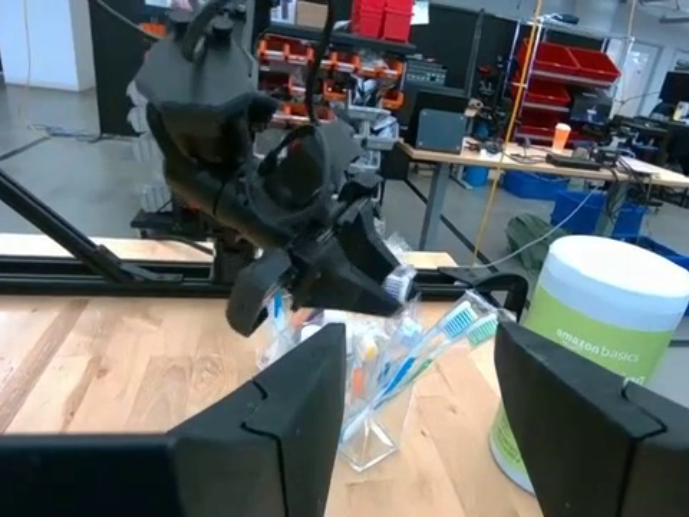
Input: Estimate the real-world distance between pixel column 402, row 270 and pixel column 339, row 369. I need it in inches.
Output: Just about 10.5 in.
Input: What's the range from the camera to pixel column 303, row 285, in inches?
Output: Pixel column 303, row 285 sits about 12.3 in away.
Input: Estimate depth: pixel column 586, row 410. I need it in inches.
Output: About 2.6 in.
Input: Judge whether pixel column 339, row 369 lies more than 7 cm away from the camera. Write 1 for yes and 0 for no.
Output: 1
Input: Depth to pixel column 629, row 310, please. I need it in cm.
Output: Somewhere near 30.6 cm.
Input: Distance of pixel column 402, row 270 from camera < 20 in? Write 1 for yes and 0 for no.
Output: 1
